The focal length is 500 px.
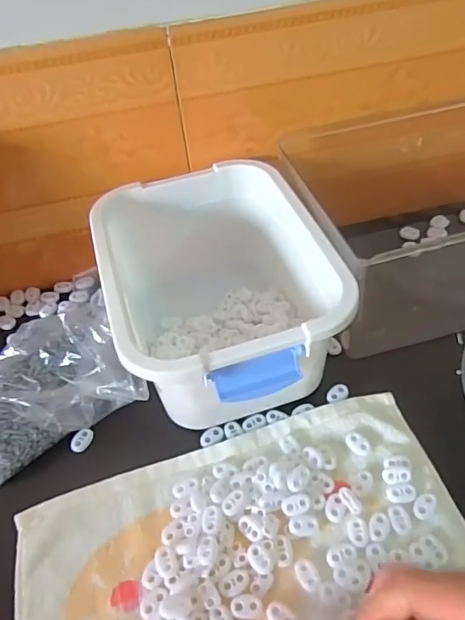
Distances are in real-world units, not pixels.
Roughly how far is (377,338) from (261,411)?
144mm

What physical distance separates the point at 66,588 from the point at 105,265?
0.25 meters

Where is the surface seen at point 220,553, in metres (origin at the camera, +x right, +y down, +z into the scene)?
(-0.009, 0.180, 0.368)

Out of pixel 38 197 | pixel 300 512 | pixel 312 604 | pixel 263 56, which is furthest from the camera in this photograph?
pixel 38 197

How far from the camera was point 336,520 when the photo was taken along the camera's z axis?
0.38 metres

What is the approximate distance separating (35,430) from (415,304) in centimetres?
39.7

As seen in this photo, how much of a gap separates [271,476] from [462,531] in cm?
14.6

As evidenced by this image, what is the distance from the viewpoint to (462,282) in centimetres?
55.3

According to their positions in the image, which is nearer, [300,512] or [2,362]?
[300,512]

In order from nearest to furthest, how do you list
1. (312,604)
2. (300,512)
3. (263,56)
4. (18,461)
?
(312,604) < (300,512) < (18,461) < (263,56)

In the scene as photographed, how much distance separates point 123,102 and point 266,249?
0.20 metres

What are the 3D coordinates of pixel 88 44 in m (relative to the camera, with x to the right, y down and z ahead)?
(-0.125, -0.229, 0.440)

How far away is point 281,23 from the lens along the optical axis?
46.7cm

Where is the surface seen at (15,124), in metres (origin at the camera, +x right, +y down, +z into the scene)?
(-0.203, -0.173, 0.475)

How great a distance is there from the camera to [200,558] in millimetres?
357

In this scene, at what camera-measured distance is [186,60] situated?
0.47 m

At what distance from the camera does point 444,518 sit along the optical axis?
0.37 m

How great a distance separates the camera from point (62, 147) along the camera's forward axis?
49.6 cm

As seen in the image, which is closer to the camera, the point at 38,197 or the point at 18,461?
the point at 18,461

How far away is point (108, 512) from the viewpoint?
0.40 meters

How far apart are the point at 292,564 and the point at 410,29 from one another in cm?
49.1

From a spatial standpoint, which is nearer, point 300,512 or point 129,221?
point 300,512

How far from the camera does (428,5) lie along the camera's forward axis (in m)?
0.48
